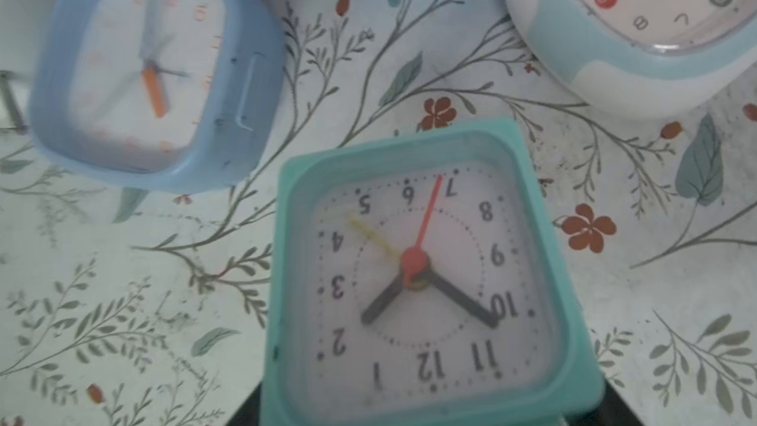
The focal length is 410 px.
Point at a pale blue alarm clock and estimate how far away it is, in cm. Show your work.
Position in the image: (159, 72)
Edges: (47, 43), (277, 103)
Span in pixels = sqrt((277 - 47)^2 + (103 - 43)^2) = 238 px
Actual span ≈ 10.2 cm
Depth = focal length * actual span / span in pixels = 410 * 10.2 / 238 = 17.6 cm
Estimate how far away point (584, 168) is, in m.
0.166
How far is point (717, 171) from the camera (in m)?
0.158
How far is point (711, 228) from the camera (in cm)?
15.6
